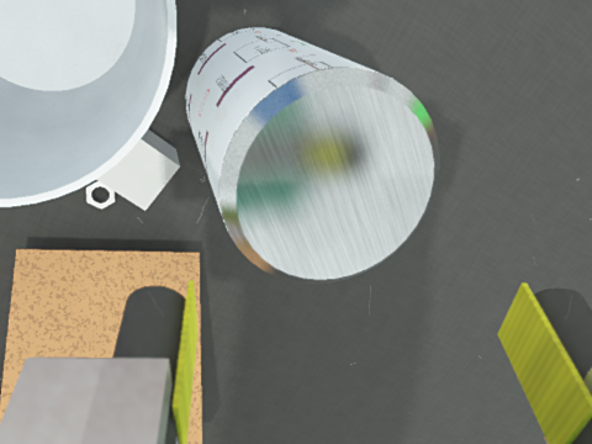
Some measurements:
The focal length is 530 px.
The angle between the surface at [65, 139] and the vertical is 4°.
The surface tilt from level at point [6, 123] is 84°.
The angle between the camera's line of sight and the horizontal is 60°.
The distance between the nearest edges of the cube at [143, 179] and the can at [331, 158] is 1.2cm.
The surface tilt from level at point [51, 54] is 0°.
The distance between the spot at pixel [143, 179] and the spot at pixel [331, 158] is 11.5cm.
